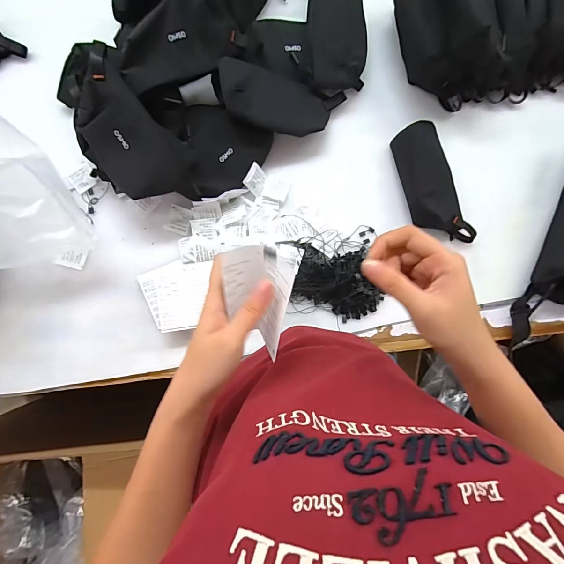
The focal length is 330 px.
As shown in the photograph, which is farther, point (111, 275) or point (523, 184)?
point (523, 184)

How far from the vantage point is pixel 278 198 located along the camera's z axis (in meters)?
0.555

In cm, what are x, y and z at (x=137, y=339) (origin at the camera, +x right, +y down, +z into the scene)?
(-23.3, 9.3, 54.0)

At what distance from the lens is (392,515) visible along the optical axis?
0.166m

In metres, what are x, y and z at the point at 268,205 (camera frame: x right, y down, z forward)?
(-0.022, -0.127, 0.555)

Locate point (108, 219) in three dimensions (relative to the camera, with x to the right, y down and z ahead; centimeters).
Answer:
(-28.1, -10.1, 54.4)

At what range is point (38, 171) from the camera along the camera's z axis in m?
0.437

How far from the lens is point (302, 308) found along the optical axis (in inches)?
21.46

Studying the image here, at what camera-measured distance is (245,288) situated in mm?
301

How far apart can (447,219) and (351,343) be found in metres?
0.298

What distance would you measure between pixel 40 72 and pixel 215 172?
35.9 centimetres

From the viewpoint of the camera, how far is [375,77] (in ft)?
1.935

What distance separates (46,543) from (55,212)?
2.927ft

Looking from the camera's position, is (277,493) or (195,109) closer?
(277,493)

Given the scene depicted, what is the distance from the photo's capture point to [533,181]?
0.608 metres

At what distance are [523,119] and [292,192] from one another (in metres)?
0.453

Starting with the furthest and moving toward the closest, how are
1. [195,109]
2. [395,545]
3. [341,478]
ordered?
[195,109]
[341,478]
[395,545]

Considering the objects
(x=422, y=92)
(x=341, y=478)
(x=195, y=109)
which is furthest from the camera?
(x=422, y=92)

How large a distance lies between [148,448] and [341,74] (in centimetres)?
57.5

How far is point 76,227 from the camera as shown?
45.8cm

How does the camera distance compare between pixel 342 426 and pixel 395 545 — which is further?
pixel 342 426

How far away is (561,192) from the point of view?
0.584 metres

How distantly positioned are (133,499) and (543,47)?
2.780 feet
